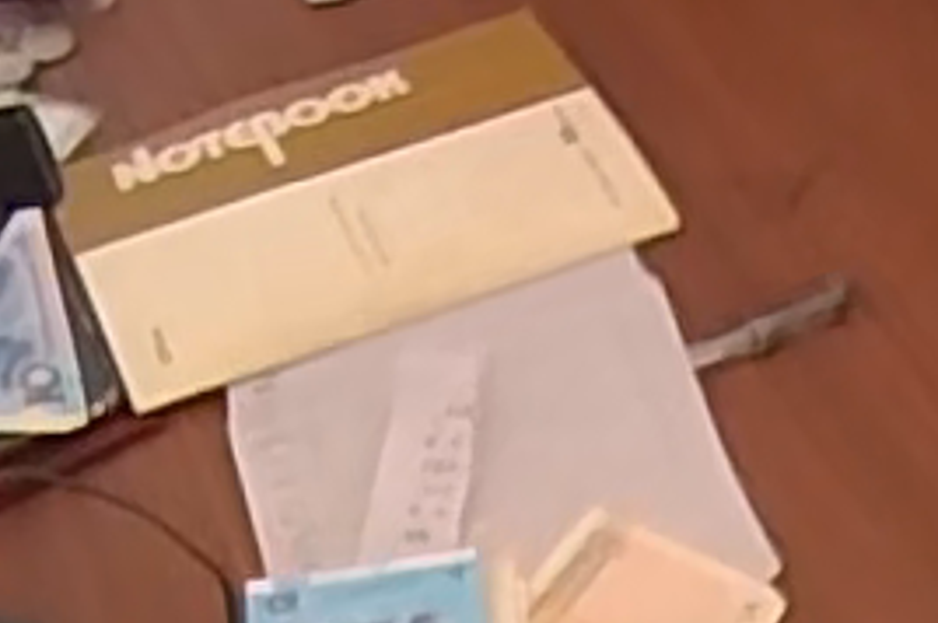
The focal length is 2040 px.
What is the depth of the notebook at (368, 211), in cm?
74.5
